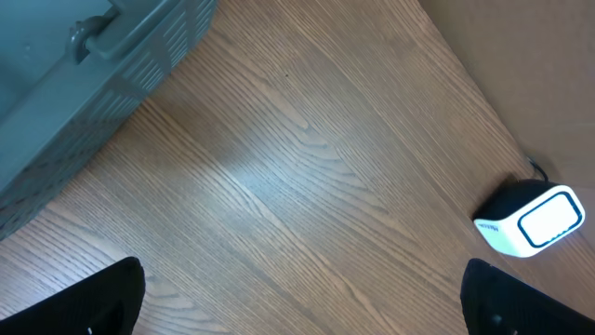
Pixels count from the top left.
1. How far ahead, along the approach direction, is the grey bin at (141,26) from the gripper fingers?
53 mm
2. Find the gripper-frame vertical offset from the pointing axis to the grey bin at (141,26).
up: 71 mm
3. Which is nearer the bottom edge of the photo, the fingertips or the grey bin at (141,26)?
the fingertips
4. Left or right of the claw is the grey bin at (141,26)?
left
